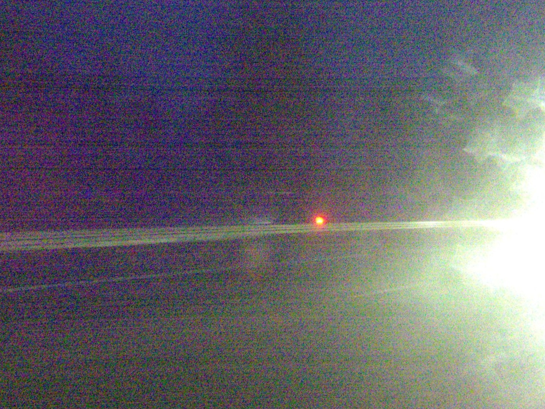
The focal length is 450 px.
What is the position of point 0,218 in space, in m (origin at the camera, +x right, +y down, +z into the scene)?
(-6.13, 0.30, 10.99)

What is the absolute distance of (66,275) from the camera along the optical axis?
8.59m

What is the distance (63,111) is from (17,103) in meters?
1.49

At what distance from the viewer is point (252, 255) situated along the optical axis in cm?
1210

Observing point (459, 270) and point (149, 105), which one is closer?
point (459, 270)

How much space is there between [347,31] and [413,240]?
1689cm

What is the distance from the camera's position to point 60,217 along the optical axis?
11600 millimetres

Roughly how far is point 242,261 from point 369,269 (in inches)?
122

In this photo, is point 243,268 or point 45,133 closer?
point 243,268

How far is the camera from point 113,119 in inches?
2315

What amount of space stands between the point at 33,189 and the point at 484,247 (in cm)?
3619

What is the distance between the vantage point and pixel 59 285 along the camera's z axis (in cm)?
824

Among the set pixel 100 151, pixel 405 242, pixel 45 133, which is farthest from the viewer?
pixel 100 151

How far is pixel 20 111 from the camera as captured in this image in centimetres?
1543

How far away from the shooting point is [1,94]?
46.8 ft

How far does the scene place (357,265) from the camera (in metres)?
10.3

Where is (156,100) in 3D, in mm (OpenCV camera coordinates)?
(-17515, -15350, 71453)

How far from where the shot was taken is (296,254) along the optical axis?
40.3 feet

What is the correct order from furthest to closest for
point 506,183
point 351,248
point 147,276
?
point 506,183 → point 351,248 → point 147,276

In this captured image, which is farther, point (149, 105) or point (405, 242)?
point (149, 105)

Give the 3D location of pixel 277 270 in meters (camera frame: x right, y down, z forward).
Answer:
(0.14, 1.30, 9.39)

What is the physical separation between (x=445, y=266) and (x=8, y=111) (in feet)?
45.7

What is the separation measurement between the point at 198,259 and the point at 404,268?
4992mm
